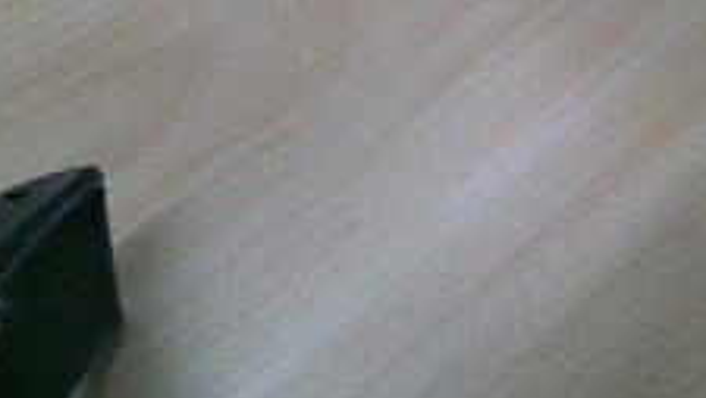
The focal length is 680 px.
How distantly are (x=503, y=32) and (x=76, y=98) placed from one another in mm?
75

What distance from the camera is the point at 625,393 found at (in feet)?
0.314

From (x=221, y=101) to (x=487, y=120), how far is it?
45 millimetres

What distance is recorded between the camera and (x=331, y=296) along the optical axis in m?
0.102

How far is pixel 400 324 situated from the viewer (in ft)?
0.330

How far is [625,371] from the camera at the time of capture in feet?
0.318

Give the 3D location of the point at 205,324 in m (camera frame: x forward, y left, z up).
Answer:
(0.101, 0.021, -0.018)

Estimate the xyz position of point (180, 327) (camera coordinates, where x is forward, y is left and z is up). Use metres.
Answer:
(0.101, 0.025, -0.018)

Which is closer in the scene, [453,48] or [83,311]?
[83,311]

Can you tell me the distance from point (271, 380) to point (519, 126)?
0.056 meters

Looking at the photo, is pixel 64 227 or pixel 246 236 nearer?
pixel 64 227

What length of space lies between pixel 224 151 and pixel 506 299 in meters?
0.050

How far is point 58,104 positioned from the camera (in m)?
0.116

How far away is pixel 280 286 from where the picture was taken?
0.103m

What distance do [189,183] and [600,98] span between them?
0.229ft

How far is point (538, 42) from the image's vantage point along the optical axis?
4.65 inches

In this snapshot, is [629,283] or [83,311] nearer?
[83,311]

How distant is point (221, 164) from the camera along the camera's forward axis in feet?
0.364

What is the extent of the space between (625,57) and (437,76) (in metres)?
0.034

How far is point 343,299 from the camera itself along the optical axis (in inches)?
4.02

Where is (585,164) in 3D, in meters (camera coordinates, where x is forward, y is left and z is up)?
(0.109, -0.038, 0.006)
